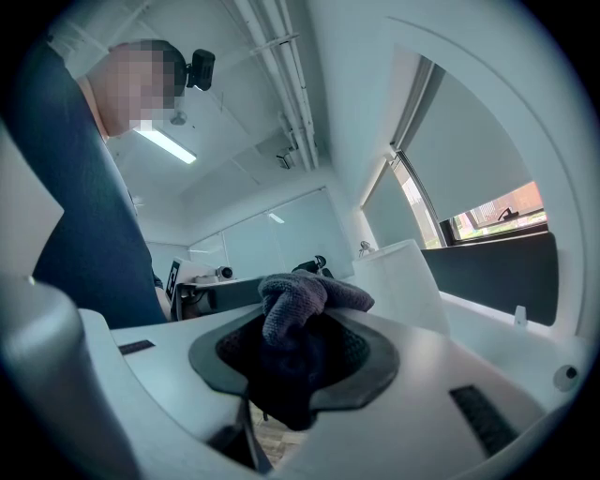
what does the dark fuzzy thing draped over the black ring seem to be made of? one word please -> fabric
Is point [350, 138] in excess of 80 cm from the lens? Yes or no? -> yes
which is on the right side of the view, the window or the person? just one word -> window
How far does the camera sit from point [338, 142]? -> 169 cm
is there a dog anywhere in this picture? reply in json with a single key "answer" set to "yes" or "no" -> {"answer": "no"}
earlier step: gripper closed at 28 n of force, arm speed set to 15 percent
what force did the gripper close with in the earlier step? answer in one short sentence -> the gripper closed with 28 n of force.
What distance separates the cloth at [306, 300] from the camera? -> 8 cm
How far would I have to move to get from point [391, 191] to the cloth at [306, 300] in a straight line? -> 147 cm
